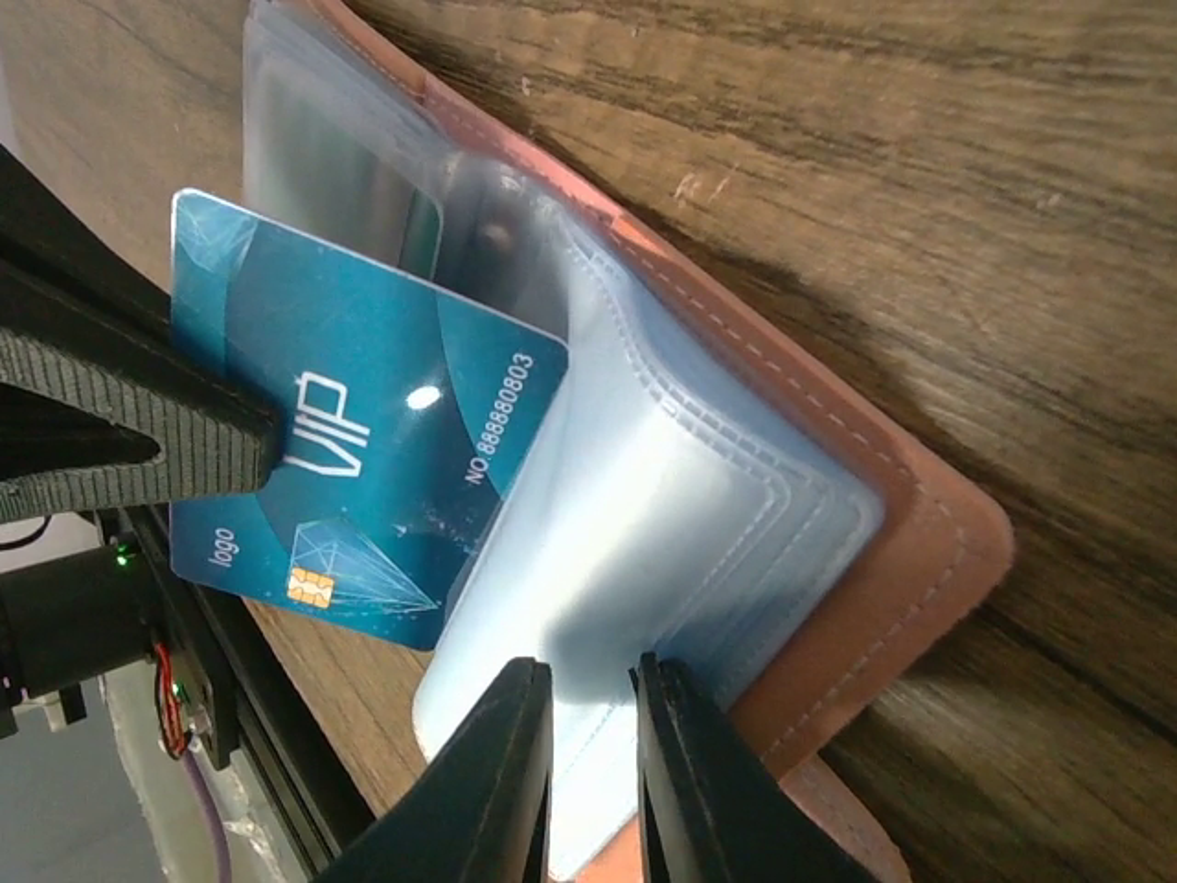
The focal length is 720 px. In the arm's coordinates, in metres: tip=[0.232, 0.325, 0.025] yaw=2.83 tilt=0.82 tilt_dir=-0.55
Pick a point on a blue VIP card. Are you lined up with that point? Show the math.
Blue VIP card: at (414, 394)
Going straight down, the gripper lands at: (596, 700)
Error right in the image ≈ -0.032 m
Error up in the image ≈ 0.038 m
Image right, in the arm's axes = (cos(yaw), sin(yaw)) = (cos(2.83), sin(2.83)) = (-0.952, 0.307)
Image up, in the arm's axes = (-sin(yaw), cos(yaw)) = (-0.307, -0.952)
Move = error right · image right + error up · image up = -0.032 · (-0.952, 0.307) + 0.038 · (-0.307, -0.952) = (0.019, -0.046) m
New position = tip + move = (0.232, 0.325) + (0.019, -0.046) = (0.251, 0.279) m
Length of the move = √(0.019² + (-0.046)²) = 0.050 m
Lined up (within 0.02 m)? 0.050 ≥ 0.02, so no
